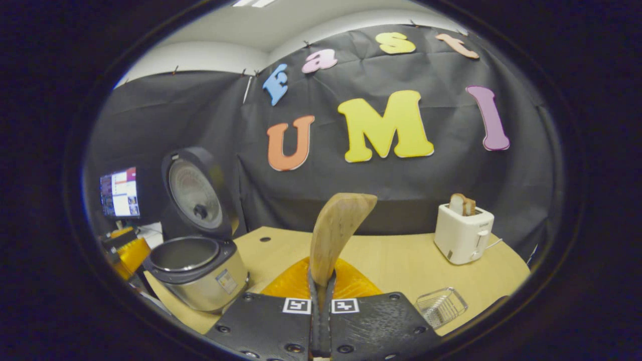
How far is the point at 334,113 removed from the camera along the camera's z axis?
2.223ft

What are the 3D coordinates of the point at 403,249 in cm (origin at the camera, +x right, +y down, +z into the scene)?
(28.4, 21.0, 47.6)

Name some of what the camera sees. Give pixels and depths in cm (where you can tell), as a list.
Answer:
- wooden table [400,265]: 39.0 cm
- cooker [198,273]: 20.6 cm
- wooden spoon [335,232]: 9.3 cm
- wire holder [441,306]
- white toaster [462,232]

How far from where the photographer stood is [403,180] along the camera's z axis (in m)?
0.559

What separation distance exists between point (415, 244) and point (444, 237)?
12.1 cm

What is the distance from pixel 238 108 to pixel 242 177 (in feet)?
2.125

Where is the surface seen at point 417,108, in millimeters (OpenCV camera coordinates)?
(376, -379, 464)

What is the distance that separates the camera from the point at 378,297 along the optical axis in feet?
0.222

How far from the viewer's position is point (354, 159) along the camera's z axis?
2.154 feet

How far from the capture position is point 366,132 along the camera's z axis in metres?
0.609

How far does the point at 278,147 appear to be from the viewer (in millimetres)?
887

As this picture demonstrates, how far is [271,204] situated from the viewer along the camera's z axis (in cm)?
96.4

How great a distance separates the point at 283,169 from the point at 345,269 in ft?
2.721

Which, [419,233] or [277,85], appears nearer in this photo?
[419,233]

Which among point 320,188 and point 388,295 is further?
point 320,188

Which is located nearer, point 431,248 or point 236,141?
point 431,248

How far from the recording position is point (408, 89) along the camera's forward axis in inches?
18.22

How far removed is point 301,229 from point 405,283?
2.132ft
